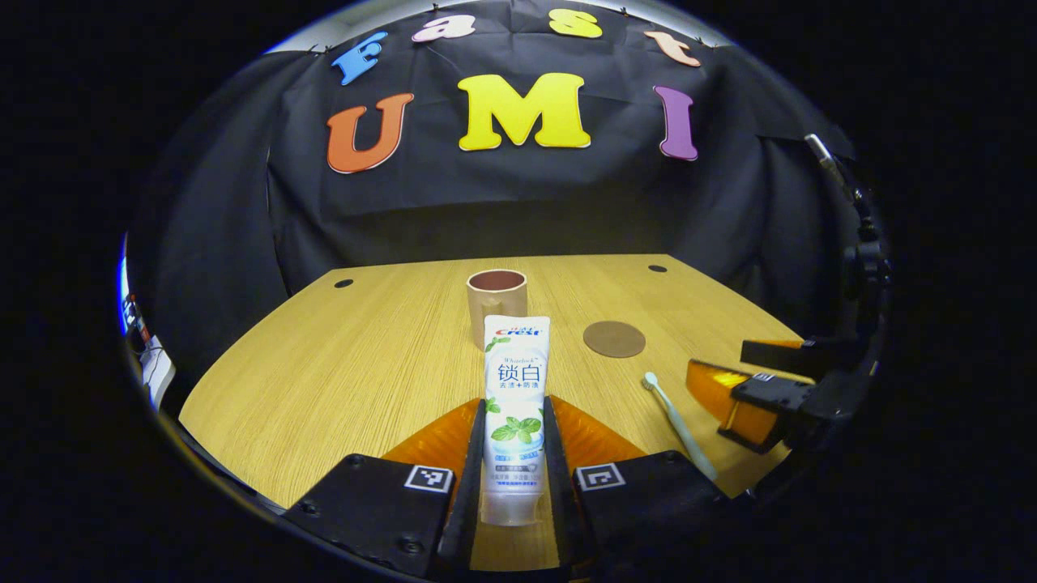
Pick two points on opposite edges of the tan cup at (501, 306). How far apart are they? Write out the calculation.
True span ≈ 6.8 cm
Endpoints: (469, 311), (526, 303)
Apparent span = √((526 − 469)² + (311 − 303)²) = 58 px
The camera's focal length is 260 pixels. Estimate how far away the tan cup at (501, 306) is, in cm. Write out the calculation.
Distance from the camera = focal length × true span / apparent span = 260 × 6.8 / 58 = 30.5 cm
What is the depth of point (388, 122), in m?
0.49
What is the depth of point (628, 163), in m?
0.56
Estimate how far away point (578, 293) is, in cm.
45.9
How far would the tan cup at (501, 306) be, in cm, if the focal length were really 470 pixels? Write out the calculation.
Distance from the camera = focal length × true span / apparent span = 470 × 6.8 / 58 = 55.1 cm
